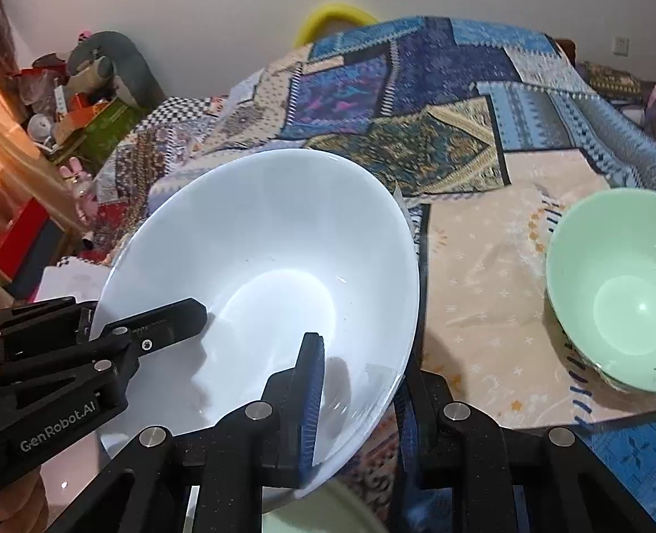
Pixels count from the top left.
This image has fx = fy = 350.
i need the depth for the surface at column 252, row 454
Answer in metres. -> 0.066 m.
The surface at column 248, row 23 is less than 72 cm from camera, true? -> No.
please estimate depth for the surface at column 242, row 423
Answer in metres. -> 0.075 m.
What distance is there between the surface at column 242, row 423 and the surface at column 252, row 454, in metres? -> 0.010 m.
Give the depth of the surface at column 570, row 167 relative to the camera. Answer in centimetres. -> 27.4 cm.
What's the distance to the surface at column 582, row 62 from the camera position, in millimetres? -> 933 mm.
